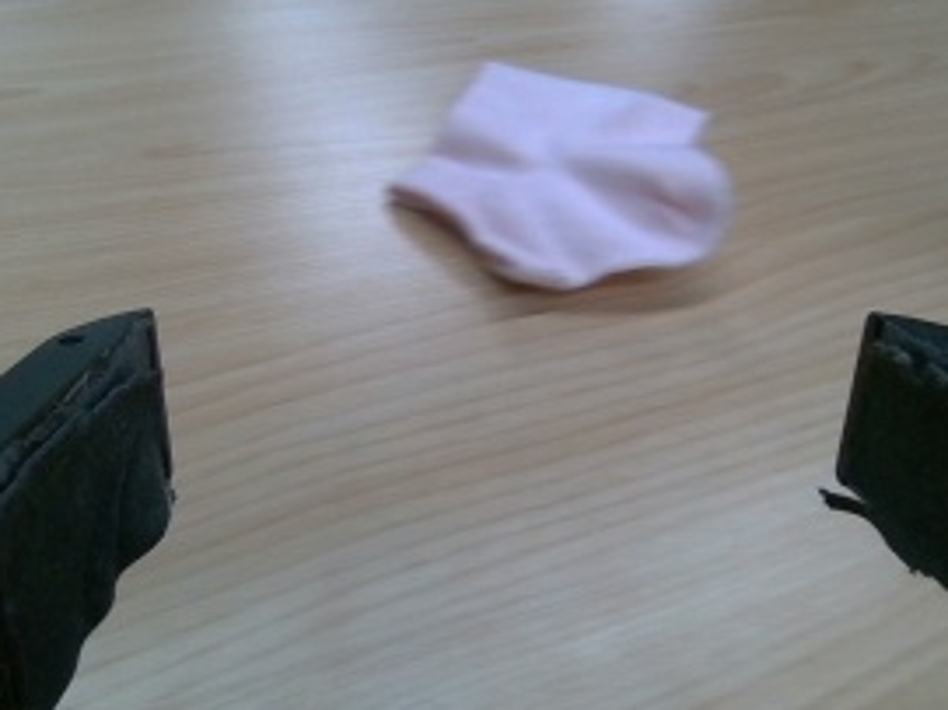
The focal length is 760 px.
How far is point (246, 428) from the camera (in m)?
0.17
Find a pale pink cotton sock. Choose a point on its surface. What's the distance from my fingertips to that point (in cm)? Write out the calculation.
Where the fingertips would meet: at (495, 376), depth ≈ 11.2 cm
Pale pink cotton sock: at (568, 173), depth ≈ 22.8 cm
Forward = object depth - fingertip depth = 22.8 - 11.2 = 11.6 cm
Right of the fingertips ≈ 3.3 cm
Down from the fingertips ≈ -5.4 cm
Total distance = √(forward² + right² + down²) = √(11.6² + 3.3² + (-5.4)²) = 13.2 cm
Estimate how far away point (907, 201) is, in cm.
26.0
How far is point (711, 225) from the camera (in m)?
0.21
